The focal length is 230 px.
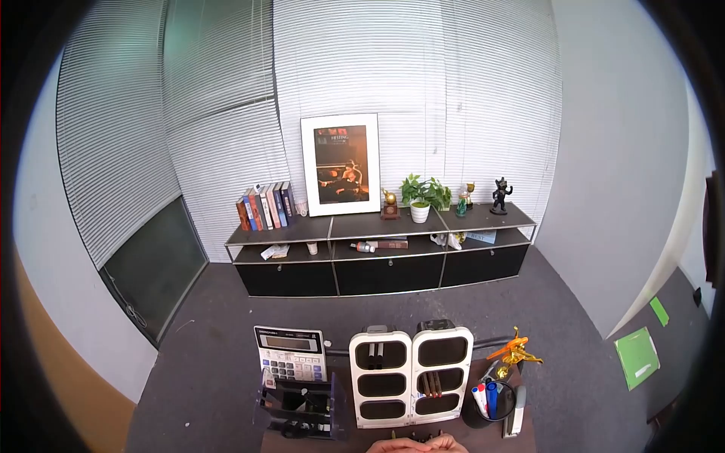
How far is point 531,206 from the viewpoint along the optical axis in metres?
1.63

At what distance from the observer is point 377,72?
4.095 feet

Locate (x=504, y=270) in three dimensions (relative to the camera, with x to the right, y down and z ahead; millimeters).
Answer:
(1016, 308, 1509)

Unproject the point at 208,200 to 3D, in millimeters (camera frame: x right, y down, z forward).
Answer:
(-1357, -242, 1641)

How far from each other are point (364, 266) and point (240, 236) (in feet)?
3.13

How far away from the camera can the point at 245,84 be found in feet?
3.85

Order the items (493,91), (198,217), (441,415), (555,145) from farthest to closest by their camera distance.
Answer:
(198,217) > (555,145) > (493,91) > (441,415)

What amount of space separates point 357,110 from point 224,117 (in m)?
0.97

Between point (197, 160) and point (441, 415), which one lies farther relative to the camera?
point (197, 160)

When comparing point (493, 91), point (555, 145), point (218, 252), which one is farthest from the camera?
point (218, 252)

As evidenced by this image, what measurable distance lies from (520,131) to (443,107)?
65.6cm

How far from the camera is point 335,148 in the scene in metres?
1.45

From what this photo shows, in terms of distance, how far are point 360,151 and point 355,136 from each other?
107 millimetres

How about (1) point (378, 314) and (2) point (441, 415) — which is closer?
(2) point (441, 415)

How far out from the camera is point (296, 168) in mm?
1522

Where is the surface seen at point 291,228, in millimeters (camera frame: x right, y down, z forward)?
(-515, -4, 1503)

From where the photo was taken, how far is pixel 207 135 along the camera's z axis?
4.435 ft

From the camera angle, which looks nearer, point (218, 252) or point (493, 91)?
point (493, 91)

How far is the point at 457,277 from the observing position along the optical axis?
1.52 m

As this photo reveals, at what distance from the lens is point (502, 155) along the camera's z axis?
4.783 ft

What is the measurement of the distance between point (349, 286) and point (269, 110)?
1543 mm

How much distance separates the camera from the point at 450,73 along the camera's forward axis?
120.0 centimetres

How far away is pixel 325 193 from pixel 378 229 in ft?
1.43
